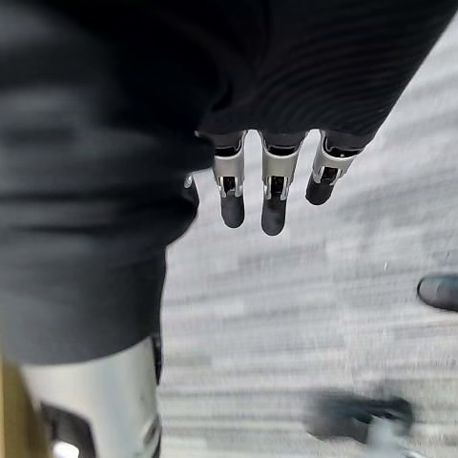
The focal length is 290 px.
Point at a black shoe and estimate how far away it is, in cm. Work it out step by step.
Location: (454, 293)
Opposite edges: (449, 310), (451, 274)
Span in the image = √((451 − 449)² + (310 − 274)²) = 36 px
True span ≈ 6.2 cm
Depth = focal length × true span / span in the image = 290 × 6.2 / 36 = 49.9 cm
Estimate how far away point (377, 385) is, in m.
0.524
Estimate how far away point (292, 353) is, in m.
0.595
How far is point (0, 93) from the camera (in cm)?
3.6
